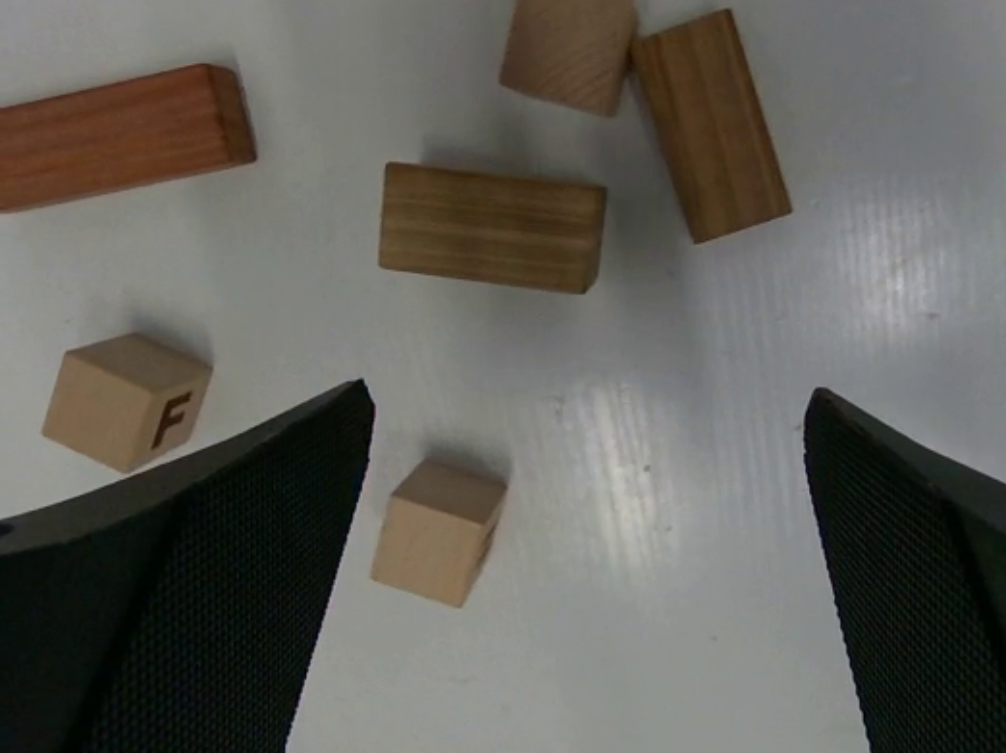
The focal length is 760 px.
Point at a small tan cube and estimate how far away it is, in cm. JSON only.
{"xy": [126, 401], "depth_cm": 22.5}
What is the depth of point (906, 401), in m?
0.234
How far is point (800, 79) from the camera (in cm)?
22.0
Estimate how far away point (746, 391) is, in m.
0.238
